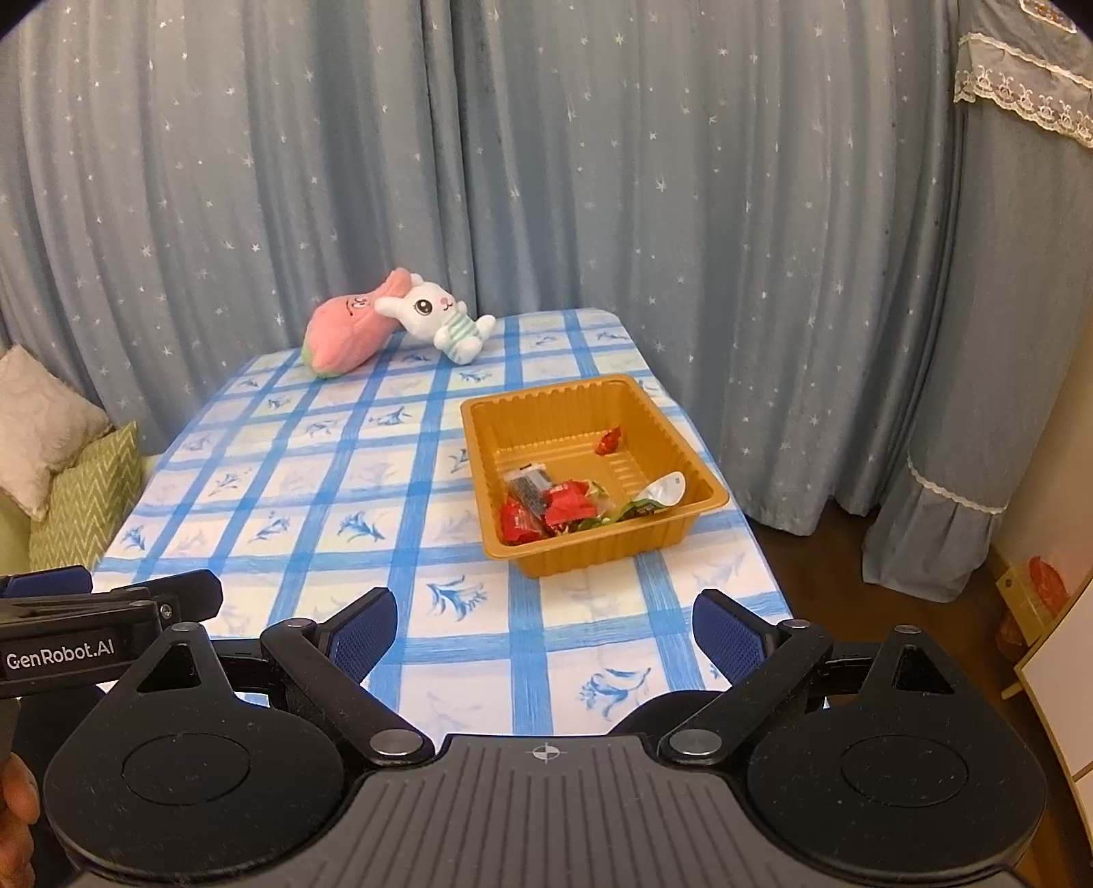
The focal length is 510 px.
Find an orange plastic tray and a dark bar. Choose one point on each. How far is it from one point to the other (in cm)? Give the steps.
Orange plastic tray: at (711, 489), depth ≈ 43.3 cm
Dark bar: at (530, 486), depth ≈ 52.3 cm
Offset across the image ≈ 16.1 cm
Depth offset = 52.3 - 43.3 = 9.0 cm
Total distance = √(offset across the image² + depth offset²) = √(16.1² + 9.0²) = 18.4 cm
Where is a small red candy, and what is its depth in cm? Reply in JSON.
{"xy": [609, 441], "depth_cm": 58.9}
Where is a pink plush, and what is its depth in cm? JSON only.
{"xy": [349, 332], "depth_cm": 77.6}
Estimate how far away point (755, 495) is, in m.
1.44
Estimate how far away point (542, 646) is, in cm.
39.1
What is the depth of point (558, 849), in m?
0.04
